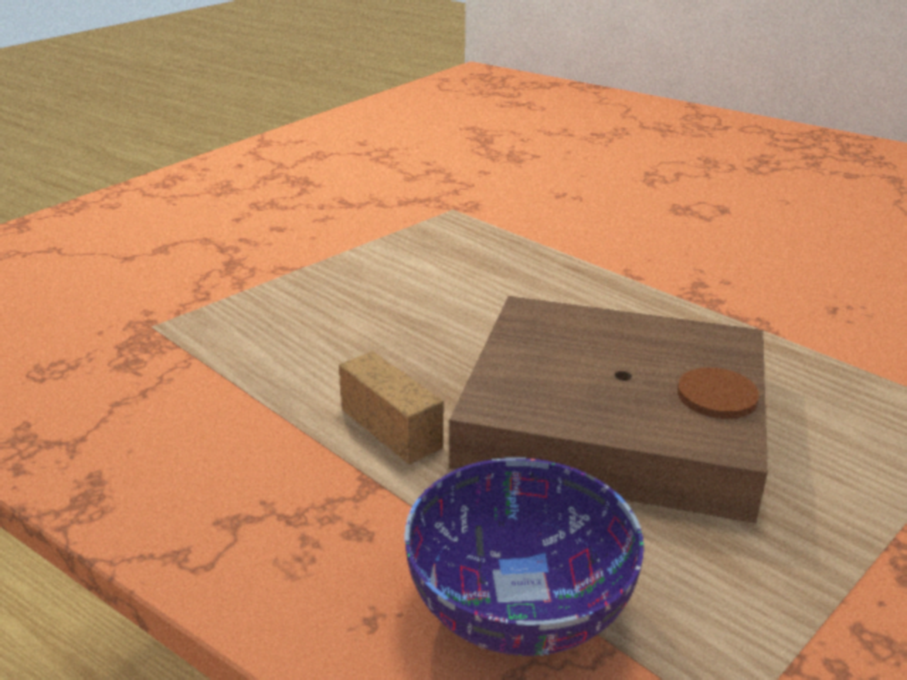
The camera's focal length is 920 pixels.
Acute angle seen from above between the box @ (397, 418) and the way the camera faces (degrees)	40 degrees
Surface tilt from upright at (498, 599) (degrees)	90 degrees
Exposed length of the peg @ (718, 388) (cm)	0.7 cm
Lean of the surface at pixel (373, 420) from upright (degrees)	0 degrees
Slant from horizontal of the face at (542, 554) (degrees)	34 degrees
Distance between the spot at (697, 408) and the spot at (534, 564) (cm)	15.9 cm
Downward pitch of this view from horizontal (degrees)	31 degrees
